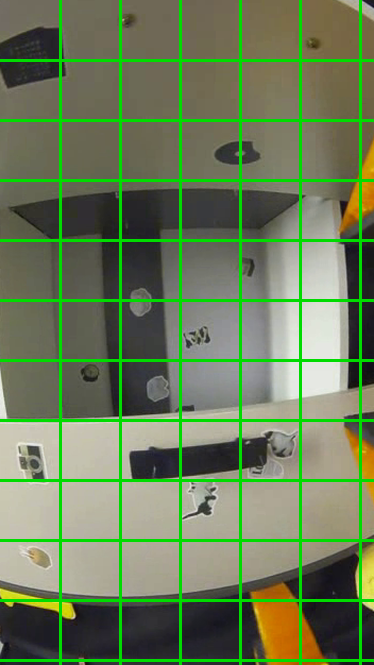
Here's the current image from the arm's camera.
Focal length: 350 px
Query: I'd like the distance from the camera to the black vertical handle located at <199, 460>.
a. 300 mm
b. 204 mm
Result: a. 300 mm
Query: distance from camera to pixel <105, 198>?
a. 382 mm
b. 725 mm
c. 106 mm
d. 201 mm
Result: a. 382 mm
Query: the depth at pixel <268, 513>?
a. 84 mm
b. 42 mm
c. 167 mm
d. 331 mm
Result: d. 331 mm
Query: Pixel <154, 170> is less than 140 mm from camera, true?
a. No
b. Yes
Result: a. No
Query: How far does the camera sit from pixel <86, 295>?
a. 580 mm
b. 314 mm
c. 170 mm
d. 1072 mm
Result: a. 580 mm
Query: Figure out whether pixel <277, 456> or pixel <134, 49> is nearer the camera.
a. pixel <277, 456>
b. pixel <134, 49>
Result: b. pixel <134, 49>
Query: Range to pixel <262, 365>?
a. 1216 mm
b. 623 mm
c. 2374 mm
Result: b. 623 mm
